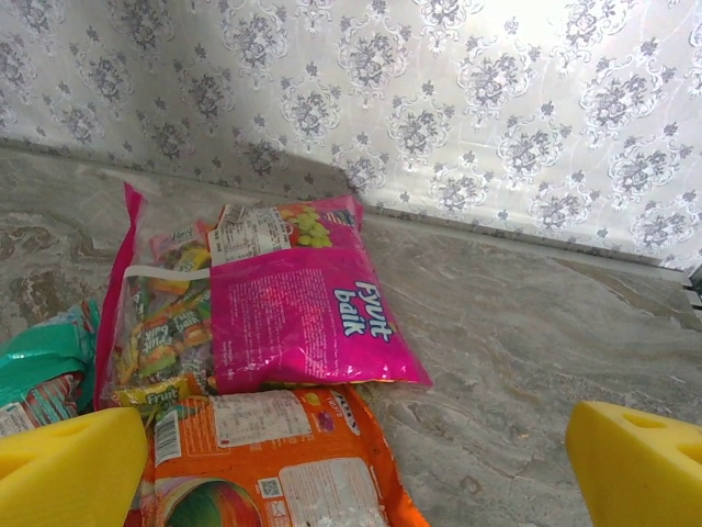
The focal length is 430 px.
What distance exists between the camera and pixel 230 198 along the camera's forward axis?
493 millimetres

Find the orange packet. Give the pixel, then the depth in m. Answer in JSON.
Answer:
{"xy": [274, 456], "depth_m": 0.256}

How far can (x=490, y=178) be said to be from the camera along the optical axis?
1.536ft

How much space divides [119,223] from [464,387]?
38.3 cm

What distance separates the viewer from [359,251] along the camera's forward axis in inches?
15.00

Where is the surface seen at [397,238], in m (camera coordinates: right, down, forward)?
(0.050, -0.028, 0.473)

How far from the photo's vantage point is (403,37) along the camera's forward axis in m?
0.388

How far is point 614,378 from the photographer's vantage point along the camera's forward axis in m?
0.371

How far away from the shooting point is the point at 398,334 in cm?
34.4

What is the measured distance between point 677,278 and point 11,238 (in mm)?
721

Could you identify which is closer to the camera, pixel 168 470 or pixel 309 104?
pixel 168 470

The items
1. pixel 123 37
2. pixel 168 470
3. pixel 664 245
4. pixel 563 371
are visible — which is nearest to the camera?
pixel 168 470

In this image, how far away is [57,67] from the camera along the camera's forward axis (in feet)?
1.537

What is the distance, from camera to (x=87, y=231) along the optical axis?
44.0cm

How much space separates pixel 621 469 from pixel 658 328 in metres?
0.423

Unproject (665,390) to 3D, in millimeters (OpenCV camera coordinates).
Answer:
(271, 109, 367)

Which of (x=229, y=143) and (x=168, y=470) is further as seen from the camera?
(x=229, y=143)

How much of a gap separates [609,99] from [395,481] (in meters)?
0.379
